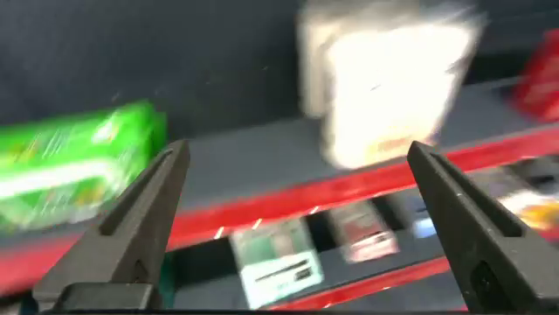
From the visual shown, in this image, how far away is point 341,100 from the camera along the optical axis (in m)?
0.304

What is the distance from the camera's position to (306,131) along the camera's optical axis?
1.469 ft

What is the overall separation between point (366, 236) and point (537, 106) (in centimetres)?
43.0

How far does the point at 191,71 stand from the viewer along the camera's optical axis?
1.735 feet

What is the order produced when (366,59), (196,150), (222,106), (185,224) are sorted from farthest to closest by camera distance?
(222,106) > (196,150) > (185,224) > (366,59)

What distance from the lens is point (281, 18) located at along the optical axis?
506 millimetres

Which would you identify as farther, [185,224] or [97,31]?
[97,31]

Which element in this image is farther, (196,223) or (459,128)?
(459,128)

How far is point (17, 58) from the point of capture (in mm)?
456

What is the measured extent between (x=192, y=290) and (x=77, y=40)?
1.786 ft

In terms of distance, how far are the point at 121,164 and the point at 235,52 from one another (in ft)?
1.011

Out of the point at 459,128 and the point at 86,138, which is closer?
the point at 86,138

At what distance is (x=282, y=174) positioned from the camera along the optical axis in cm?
38.4

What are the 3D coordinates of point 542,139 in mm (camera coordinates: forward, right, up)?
(424, 378, 33)

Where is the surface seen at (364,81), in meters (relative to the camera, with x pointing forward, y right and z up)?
(0.295, 0.084, 0.081)

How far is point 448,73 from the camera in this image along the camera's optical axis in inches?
12.58

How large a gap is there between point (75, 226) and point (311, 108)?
1.170ft

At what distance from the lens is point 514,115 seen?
446 millimetres

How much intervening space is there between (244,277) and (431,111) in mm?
497

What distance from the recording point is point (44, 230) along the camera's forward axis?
32.9 centimetres

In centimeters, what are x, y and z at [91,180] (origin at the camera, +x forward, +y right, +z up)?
(30.0, -19.9, -2.0)

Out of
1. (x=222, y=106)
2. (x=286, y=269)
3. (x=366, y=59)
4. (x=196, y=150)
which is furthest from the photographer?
(x=286, y=269)

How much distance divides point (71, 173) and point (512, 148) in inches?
21.76
